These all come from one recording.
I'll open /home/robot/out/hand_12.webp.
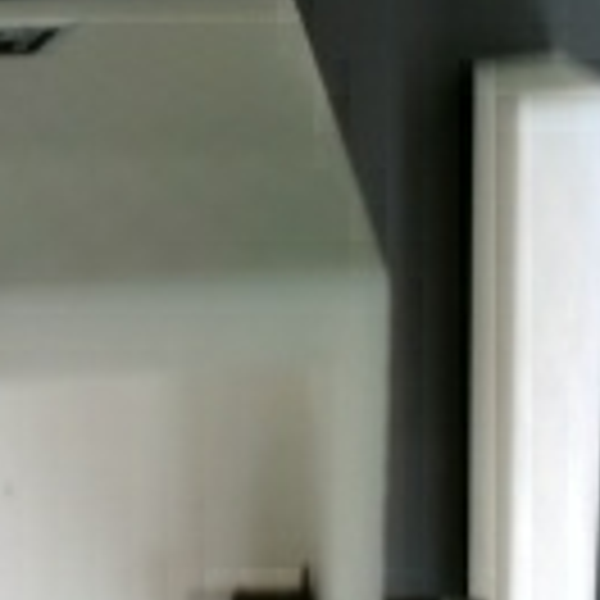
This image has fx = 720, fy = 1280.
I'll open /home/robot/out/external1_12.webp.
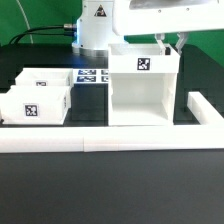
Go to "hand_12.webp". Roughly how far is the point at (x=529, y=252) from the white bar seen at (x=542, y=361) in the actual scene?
approximately 0.6 in
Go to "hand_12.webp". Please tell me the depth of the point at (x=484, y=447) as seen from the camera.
approximately 7.2 in
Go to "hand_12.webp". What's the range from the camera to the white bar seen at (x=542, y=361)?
approximately 6.3 in
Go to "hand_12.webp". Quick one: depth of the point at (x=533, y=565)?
approximately 6.6 in
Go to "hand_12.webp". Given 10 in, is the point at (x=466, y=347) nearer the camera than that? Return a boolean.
true
